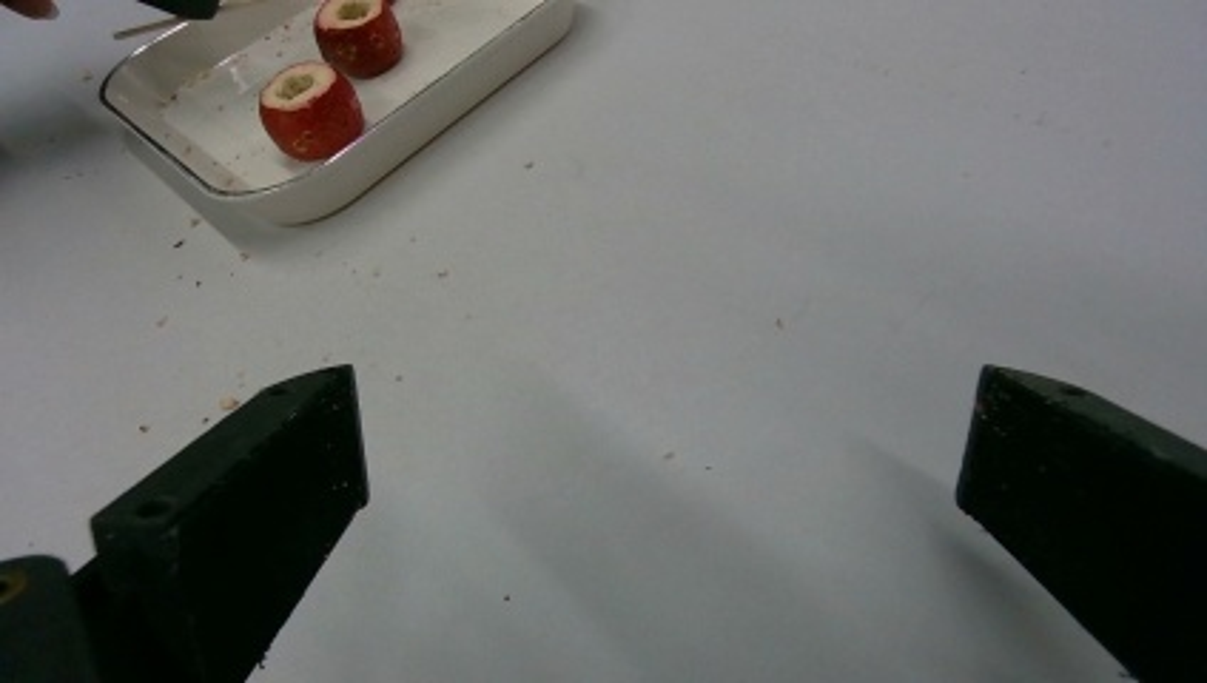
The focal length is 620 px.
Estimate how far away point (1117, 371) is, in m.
0.113
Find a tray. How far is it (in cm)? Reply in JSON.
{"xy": [183, 89], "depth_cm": 25.4}
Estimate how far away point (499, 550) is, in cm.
11.7
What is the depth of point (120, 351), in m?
0.172
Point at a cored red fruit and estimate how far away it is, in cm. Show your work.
Location: (311, 118)
Endpoints: (267, 132), (351, 90)
Size in pixels = sqrt((351 - 267)**2 + (132 - 90)**2) = 94 px
Actual size ~ 2.9 cm
Depth = focal length * actual size / size in pixels = 620 * 2.9 / 94 = 19.1 cm
